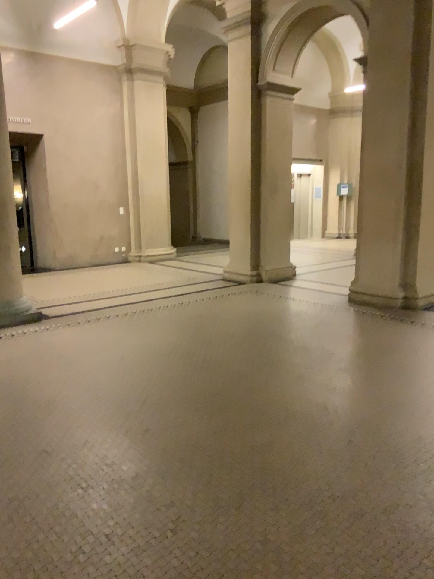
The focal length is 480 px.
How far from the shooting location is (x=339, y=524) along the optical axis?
2.11 m

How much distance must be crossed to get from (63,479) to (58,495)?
13cm

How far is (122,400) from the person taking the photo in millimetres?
3396

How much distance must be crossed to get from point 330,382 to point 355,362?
1.70ft

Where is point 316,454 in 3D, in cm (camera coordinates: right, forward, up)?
(55, 265, -94)

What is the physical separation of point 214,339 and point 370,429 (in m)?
2.10

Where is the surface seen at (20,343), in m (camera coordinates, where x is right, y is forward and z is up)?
(-1.88, 4.63, -0.58)

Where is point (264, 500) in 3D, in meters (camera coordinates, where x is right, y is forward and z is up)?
(0.23, 2.28, -1.03)

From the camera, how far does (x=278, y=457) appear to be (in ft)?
8.66

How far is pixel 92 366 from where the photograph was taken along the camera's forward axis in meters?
4.05

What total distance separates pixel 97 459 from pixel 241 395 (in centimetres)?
118

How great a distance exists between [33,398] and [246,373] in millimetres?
1609

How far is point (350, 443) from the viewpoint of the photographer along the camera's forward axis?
9.07 feet

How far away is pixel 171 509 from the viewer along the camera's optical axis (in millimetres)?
2229

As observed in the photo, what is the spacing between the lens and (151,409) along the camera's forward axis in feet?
10.7

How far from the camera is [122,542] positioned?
2021 millimetres

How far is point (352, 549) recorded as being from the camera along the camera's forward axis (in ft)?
6.44
